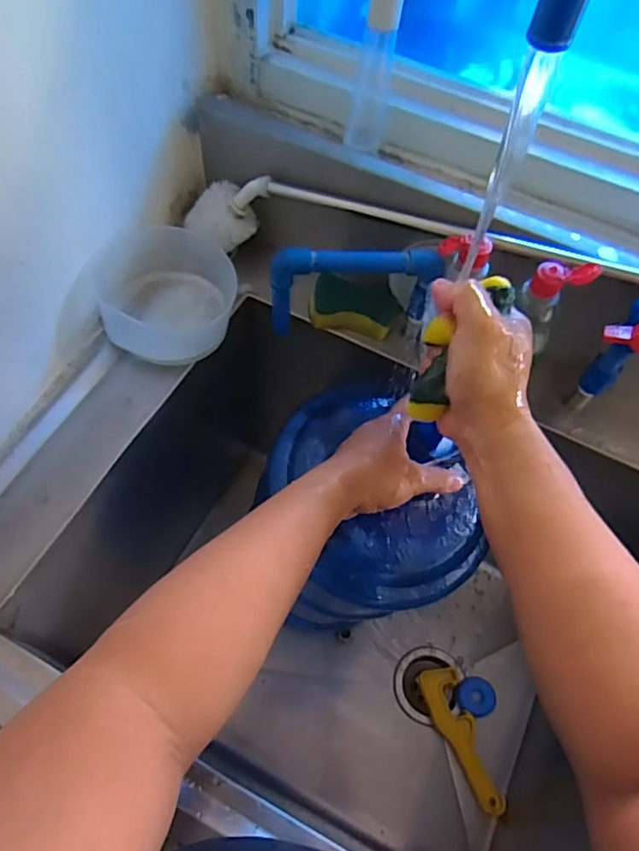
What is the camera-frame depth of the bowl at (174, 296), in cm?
62.5
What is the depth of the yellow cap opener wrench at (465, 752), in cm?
81.7
